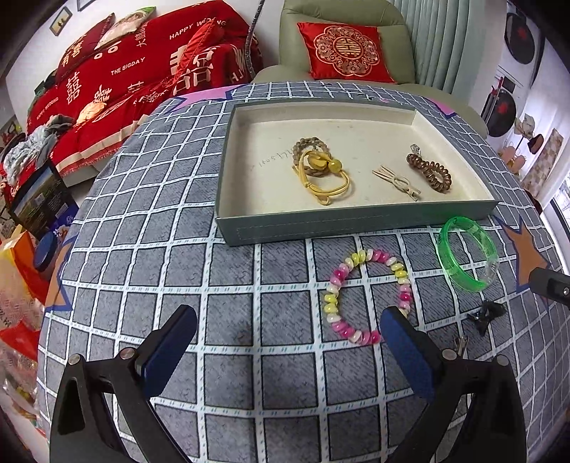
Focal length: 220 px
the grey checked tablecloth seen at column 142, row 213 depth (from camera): 191 mm
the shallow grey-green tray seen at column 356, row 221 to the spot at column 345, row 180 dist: 57 mm
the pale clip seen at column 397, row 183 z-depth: 197 mm
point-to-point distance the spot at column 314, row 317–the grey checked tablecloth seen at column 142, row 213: 193 mm
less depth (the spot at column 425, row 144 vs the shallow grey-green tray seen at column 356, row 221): the shallow grey-green tray seen at column 356, row 221
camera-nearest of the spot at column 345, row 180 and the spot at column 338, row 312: the spot at column 338, row 312
